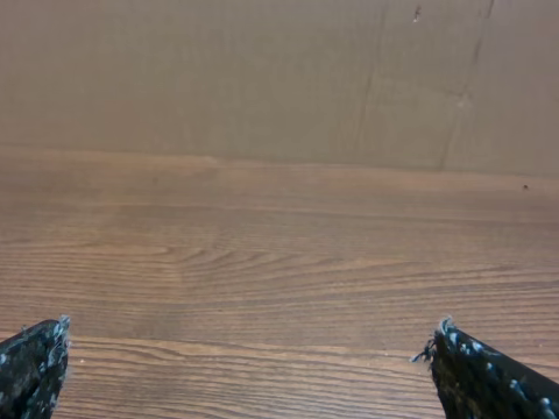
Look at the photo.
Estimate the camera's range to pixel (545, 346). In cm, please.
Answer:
32.8
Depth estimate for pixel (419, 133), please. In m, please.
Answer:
0.616
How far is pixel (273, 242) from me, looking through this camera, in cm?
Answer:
42.1
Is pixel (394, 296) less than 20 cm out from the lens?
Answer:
nope
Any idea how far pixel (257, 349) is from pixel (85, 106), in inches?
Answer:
19.0
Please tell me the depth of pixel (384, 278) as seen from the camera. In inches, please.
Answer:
15.2
